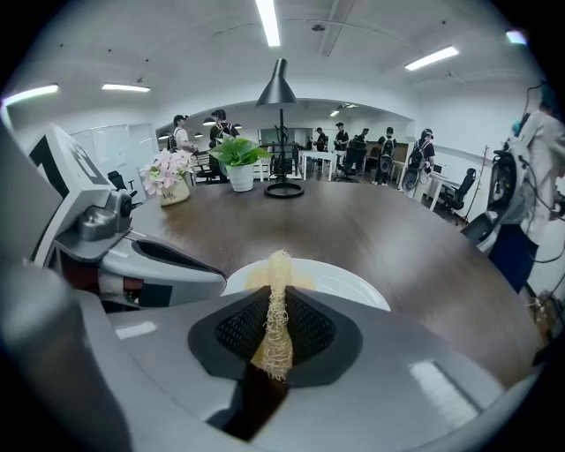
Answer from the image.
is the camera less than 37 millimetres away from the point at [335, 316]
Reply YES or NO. NO
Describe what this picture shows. Your gripper holds a tan, fibrous-looking object over a white plate on a dark round table with potted plants and a black lamp, while several people stand in the room behind.
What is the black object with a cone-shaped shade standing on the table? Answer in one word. Lamp
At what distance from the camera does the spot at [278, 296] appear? 102 millimetres
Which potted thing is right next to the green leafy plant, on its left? A pot of pink flowers
